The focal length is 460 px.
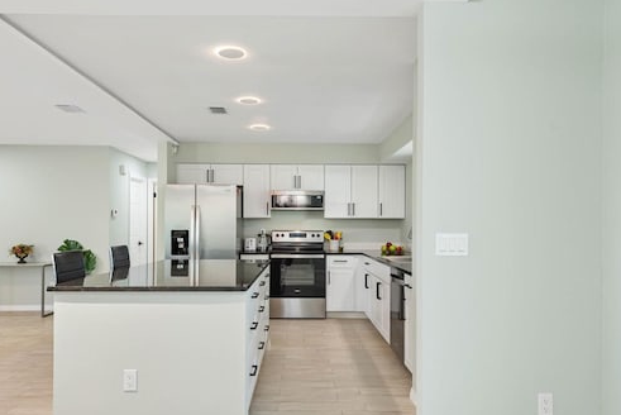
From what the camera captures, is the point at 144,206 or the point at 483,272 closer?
the point at 483,272

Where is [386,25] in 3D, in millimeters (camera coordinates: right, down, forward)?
(448, -1073, 2756)

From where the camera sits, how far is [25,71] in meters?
3.41

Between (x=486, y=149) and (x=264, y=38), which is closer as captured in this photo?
(x=486, y=149)

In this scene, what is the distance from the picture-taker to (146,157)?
7.72 meters

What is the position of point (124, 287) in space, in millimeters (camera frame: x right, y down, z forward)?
(-1027, 444, 2481)

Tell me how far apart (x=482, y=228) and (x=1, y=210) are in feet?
22.1

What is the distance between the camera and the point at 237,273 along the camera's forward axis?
310 cm

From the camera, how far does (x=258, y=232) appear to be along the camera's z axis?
6.64m

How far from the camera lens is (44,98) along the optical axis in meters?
4.14

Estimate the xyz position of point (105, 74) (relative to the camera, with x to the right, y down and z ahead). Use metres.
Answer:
(-1.59, -1.03, 3.55)

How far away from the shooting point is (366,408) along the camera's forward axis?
3.09 meters

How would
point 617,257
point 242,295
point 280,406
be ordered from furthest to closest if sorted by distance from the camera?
point 280,406, point 242,295, point 617,257

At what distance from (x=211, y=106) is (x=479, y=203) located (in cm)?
302

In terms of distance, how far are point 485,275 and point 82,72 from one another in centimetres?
321

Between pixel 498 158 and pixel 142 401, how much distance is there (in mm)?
2342

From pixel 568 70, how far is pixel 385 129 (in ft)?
10.6

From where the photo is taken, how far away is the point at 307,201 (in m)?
6.34

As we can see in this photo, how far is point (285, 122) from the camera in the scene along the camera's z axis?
5.16 metres

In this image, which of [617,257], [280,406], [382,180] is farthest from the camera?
[382,180]

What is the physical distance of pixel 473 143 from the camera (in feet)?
7.63

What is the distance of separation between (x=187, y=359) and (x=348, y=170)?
4.34 metres

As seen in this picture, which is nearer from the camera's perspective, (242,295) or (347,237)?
(242,295)
